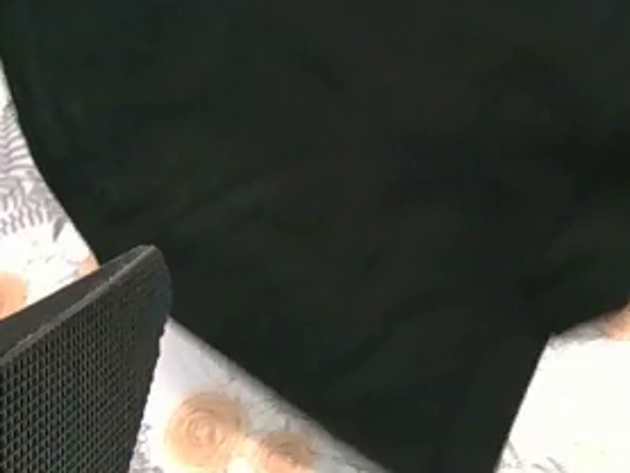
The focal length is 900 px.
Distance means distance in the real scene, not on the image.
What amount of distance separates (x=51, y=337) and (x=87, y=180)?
382 millimetres

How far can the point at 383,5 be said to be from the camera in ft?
1.408

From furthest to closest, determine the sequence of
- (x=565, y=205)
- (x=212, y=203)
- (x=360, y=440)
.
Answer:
(x=212, y=203) → (x=565, y=205) → (x=360, y=440)

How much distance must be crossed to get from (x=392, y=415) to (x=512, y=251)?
9.8 cm

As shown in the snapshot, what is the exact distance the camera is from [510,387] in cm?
41.0

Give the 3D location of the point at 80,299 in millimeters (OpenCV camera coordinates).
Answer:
(-30, 8, 123)

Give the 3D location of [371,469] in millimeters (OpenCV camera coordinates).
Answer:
(27, 104, 411)

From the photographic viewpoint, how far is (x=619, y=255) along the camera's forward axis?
1.371 ft

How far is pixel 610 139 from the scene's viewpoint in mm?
410

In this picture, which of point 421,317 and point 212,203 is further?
point 212,203

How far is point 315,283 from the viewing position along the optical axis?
1.455 feet

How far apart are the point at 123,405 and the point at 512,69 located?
1.070 feet

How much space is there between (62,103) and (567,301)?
267mm

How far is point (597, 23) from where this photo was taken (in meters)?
0.400

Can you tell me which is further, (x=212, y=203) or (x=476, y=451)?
(x=212, y=203)

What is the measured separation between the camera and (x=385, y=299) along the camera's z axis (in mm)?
435

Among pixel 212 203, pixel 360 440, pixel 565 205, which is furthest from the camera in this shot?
pixel 212 203

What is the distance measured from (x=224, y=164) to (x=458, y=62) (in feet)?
0.427

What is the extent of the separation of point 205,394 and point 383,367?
0.091m

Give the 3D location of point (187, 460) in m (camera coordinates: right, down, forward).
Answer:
(-0.058, 0.104, 0.440)

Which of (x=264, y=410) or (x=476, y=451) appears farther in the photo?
(x=264, y=410)

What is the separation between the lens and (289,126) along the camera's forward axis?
45.8cm

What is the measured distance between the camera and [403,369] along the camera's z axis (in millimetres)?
420
